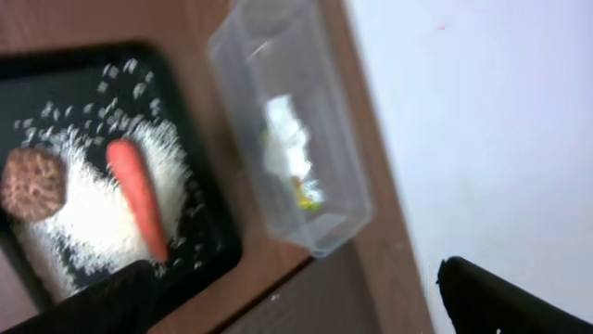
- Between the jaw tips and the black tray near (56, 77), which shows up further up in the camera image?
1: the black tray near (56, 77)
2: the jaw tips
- 1
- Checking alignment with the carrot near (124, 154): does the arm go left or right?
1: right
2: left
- 2
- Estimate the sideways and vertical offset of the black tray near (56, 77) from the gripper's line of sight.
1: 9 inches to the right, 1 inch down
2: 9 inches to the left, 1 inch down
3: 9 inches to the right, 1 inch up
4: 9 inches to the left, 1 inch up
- 4
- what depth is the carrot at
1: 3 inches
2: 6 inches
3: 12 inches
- 3
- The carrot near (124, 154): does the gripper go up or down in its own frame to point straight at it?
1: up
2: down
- 2
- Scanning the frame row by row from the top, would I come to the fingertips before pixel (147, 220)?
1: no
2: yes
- 1
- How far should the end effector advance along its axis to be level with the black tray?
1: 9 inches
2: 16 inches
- 1
